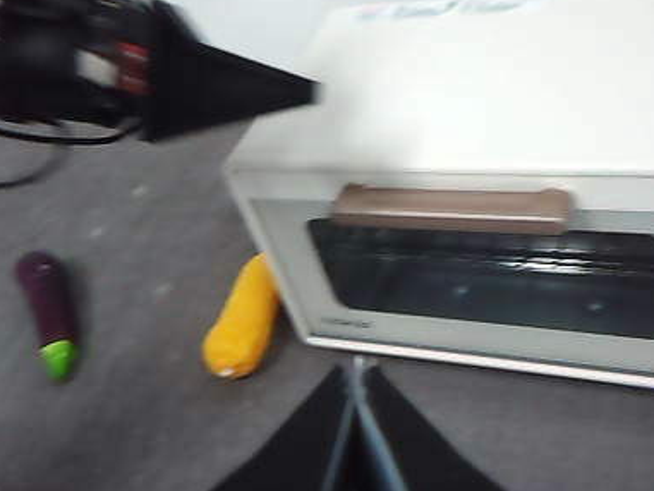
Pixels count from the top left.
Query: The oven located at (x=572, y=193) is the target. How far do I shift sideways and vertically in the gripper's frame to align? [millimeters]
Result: 111 mm right, 55 mm down
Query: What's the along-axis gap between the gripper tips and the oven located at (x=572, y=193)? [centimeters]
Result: approx. 27 cm
